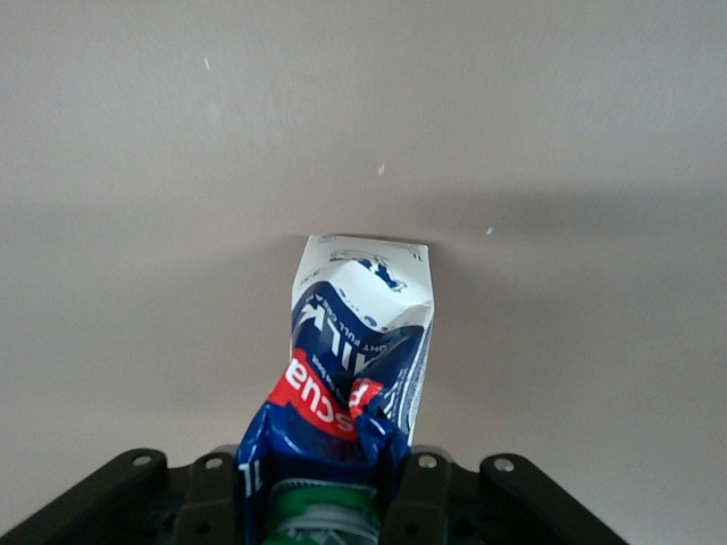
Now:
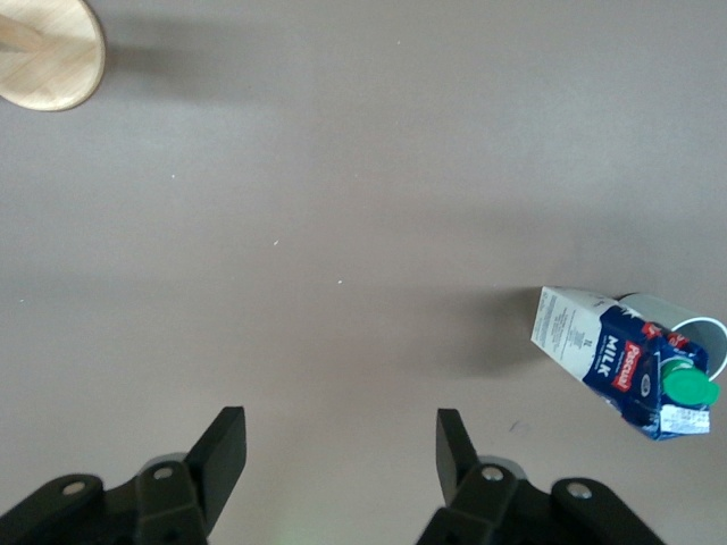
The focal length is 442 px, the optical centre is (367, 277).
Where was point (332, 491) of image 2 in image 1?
out of view
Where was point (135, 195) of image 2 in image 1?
[148, 102]
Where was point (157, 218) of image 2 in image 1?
[185, 139]
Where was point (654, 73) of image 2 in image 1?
out of view
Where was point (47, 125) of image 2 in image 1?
out of view
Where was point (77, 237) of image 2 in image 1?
[65, 180]
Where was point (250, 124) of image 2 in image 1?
out of view
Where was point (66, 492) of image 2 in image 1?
on the gripper
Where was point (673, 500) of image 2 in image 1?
out of view
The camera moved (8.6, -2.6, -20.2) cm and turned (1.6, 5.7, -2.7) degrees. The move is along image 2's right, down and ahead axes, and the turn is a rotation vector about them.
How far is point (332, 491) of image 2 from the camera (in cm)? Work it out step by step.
Match in image 1: out of view, so can't triangulate
Estimated depth ≈ 58.6 cm
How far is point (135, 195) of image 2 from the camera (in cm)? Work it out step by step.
Match in image 1: (148, 102)
Lens distortion: small
Corrected for the turn = (148, 102) rotated by (-1.6, -5.7, 2.7) degrees = (102, 95)
Shift in y = 95 − 195 = -100 px
Pixels from centre = 95 − 277 = -182 px
Depth = (focal length × move down − pixels from centre × move ahead) / shift = (442 × (-2.6) − (-182) × (-20.2)) / (-100) = (-1149.2 − 3676.4) / (-100) = -4825.6 / (-100) = 48.3 cm
